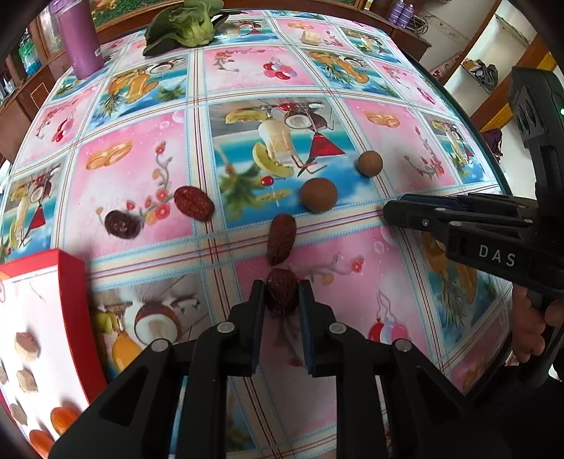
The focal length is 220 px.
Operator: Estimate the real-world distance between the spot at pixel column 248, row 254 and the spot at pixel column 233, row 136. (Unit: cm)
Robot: 9.9 centimeters
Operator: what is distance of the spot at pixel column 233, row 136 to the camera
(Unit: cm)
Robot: 16.3 centimeters
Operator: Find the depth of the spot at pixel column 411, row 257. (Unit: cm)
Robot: 15.2 centimeters
